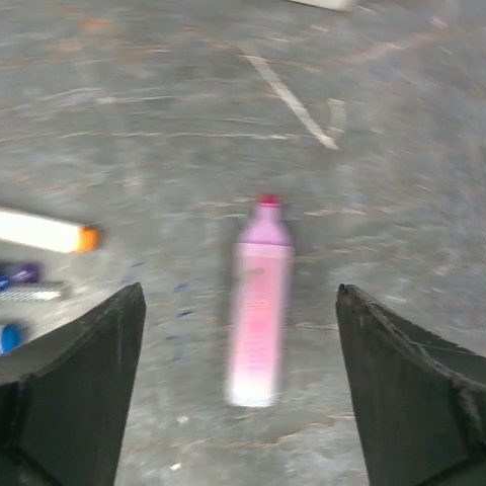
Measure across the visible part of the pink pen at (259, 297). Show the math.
Physical size ≈ 10.5 cm
Endpoints: (250, 406), (269, 194)
Size in the image = √((269 - 250)² + (406 - 194)²) = 213 px
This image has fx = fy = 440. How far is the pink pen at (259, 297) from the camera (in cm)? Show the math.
Distance from the camera = focal length · physical size / size in the image = 440 · 10.5 / 213 = 21.7 cm
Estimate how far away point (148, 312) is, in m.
0.219
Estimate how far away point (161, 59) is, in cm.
22.0
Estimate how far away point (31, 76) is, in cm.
21.7
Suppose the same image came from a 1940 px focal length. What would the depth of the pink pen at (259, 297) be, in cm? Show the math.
Distance from the camera = focal length · physical size / size in the image = 1940 · 10.5 / 213 = 95.6 cm
